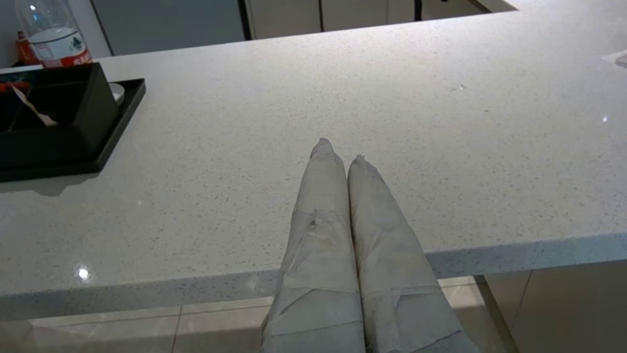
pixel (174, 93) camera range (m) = 0.68
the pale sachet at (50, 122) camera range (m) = 0.49
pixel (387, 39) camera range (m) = 0.78
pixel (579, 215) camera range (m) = 0.40
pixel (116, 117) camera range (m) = 0.59
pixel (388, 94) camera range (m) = 0.61
